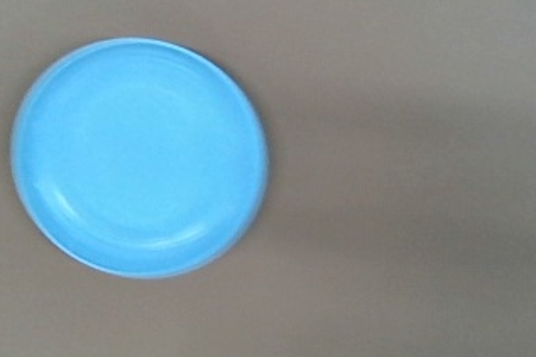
Teleop here, how wide is the plate so I can set the jaws? (in millimeters) 202 millimetres.
